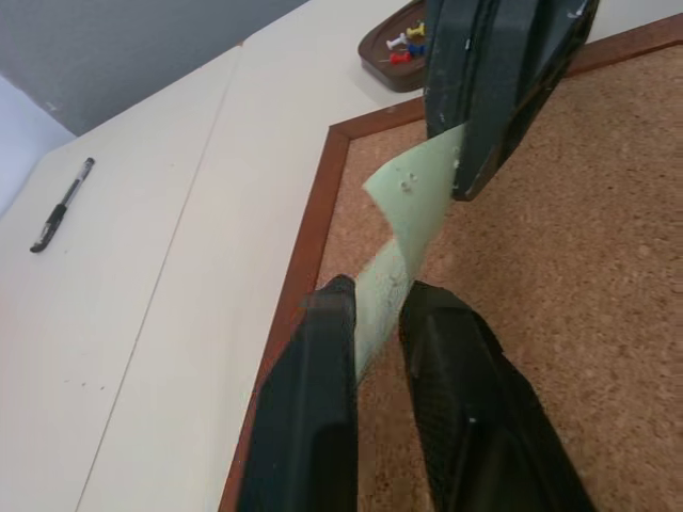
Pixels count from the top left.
Question: How far do you reckon the tray at pixel 386,43 is from the green note at pixel 411,219? Use a full sentence.
Answer: The distance separating the tray at pixel 386,43 and the green note at pixel 411,219 is roughly 26.2cm.

Question: depth of the tray at pixel 386,43
Use a full sentence.
Answer: The estimated depth of the tray at pixel 386,43 from the camera is 29.5cm.

Question: What is the depth value of the spot at pixel 455,85? Use a full sentence.
Answer: The spot at pixel 455,85 is at a depth of 8.3cm.

Question: How far into the scene is the spot at pixel 47,140, counting from the camera? Use a full sentence.
Answer: The spot at pixel 47,140 sits 67.2cm from the camera.

Question: is the green note at pixel 411,219 further away than 20cm from cam
Return a boolean.
Answer: false

